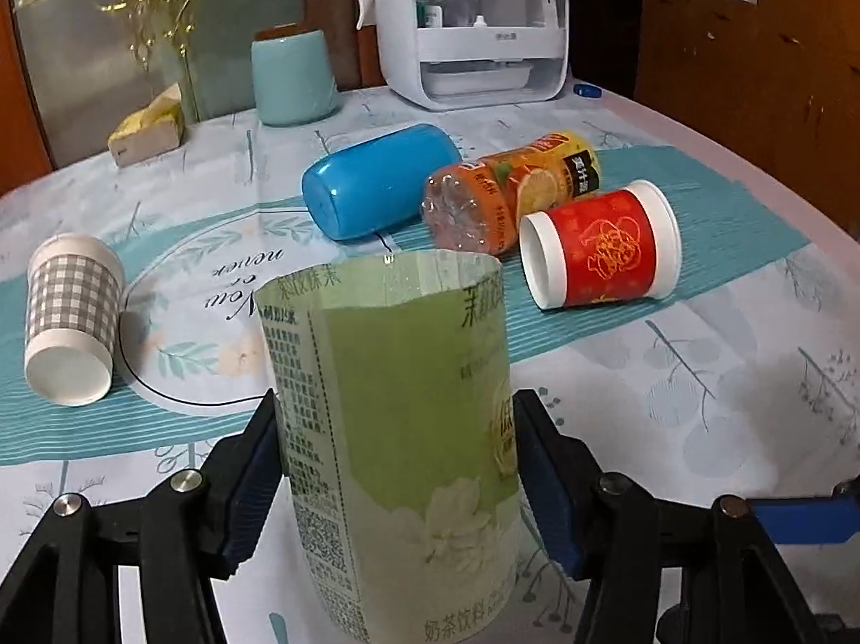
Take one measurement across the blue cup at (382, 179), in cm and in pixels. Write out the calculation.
Real span ≈ 6.2 cm
Edge pixels: (367, 141), (400, 223)
Apparent span = sqrt((400 - 367)^2 + (223 - 141)^2) = 88 px
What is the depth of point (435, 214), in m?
0.264
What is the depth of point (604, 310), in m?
0.231
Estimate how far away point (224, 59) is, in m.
0.607
